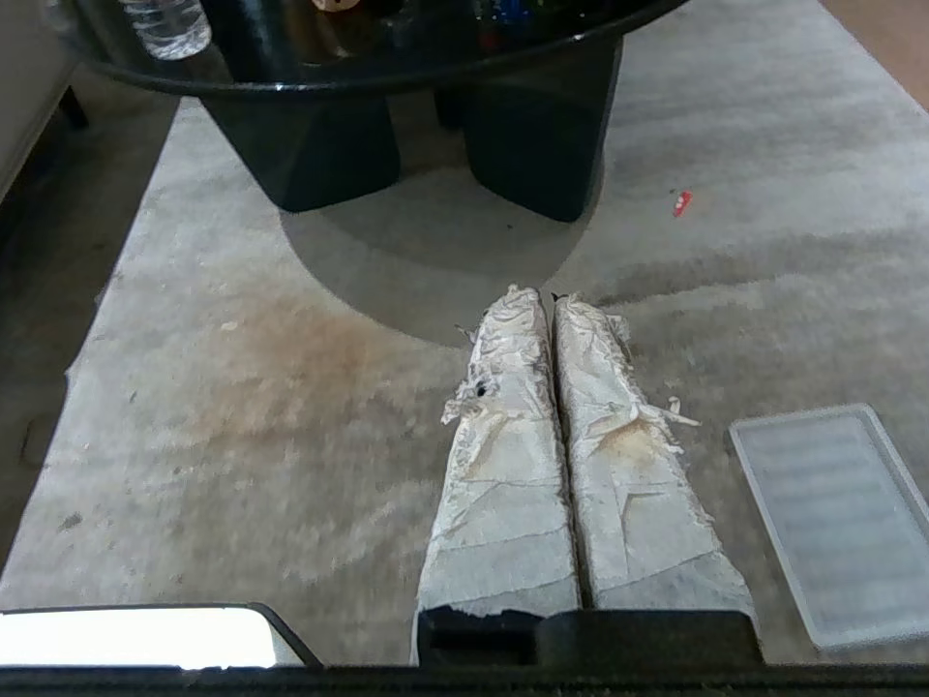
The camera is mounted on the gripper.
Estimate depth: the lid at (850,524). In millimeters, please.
708 millimeters

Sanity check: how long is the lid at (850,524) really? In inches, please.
10.8 inches

